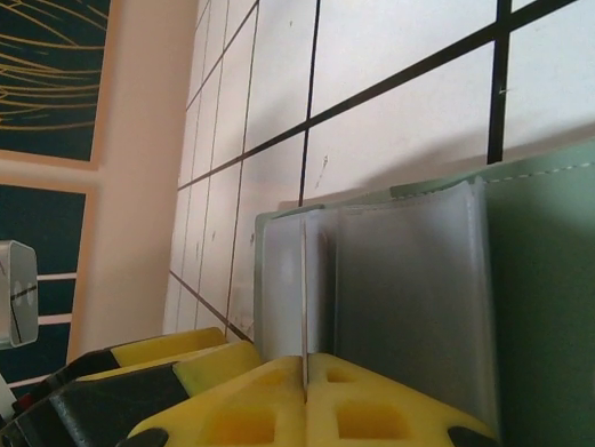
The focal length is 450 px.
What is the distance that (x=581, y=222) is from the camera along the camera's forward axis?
67 millimetres

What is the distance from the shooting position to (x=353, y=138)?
0.14m

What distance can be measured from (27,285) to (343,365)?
16.9 cm

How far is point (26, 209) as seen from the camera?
561mm

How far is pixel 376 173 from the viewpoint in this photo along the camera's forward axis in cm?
13.0

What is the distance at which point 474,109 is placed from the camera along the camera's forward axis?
0.10 metres

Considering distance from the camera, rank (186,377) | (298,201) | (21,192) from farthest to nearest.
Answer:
(21,192) > (298,201) > (186,377)

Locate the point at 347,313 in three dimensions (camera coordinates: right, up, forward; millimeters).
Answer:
(14, -24, 123)

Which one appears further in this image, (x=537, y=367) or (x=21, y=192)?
(x=21, y=192)

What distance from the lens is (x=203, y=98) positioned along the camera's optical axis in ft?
1.46

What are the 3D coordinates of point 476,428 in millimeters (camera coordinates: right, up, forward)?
(25, -29, 63)

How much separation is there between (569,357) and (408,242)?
0.04 m

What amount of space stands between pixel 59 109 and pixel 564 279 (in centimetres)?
63.2

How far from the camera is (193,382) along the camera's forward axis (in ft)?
0.47

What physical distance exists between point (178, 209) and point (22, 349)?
266 millimetres

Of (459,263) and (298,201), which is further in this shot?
(298,201)

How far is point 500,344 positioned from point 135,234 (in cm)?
57.9

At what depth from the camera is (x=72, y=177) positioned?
22.79 inches

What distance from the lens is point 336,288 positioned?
0.13 meters

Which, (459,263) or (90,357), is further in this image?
(90,357)

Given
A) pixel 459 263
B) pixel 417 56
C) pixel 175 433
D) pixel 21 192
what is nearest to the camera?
pixel 175 433

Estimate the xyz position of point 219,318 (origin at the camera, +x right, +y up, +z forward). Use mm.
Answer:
(-50, -61, 290)

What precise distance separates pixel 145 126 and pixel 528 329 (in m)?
0.60
